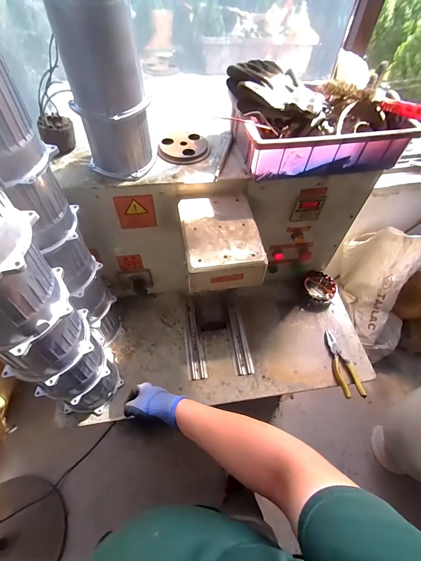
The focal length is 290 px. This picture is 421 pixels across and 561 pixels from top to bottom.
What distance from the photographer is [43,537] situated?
1189mm

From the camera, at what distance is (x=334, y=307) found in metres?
0.936

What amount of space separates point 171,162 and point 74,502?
4.772ft

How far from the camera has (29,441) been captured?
1.361 m

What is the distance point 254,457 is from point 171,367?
40.6 centimetres

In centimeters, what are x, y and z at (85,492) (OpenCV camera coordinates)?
(-54.8, 93.3, 129.2)

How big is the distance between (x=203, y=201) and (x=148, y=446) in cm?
125.4

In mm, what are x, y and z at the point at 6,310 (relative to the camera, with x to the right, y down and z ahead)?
(-255, 38, 368)

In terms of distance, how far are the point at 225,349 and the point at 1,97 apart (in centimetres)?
71.4

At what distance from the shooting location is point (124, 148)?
0.569 meters

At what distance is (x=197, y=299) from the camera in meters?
0.928

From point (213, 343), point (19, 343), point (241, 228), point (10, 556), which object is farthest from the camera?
point (10, 556)

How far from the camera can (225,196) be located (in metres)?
0.655

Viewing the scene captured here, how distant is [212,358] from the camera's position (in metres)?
0.834

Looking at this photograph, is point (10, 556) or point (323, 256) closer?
point (323, 256)

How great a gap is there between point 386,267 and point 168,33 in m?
1.531

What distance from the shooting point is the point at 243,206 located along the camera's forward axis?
0.632m

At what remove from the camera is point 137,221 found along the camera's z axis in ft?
2.260

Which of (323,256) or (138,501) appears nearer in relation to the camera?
(323,256)

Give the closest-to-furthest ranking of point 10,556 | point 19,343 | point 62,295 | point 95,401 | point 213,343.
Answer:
point 19,343
point 62,295
point 95,401
point 213,343
point 10,556

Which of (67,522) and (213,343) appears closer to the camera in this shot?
(213,343)

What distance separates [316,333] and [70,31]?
0.873 m

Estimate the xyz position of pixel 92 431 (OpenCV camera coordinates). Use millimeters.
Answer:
(-556, 714, 1388)
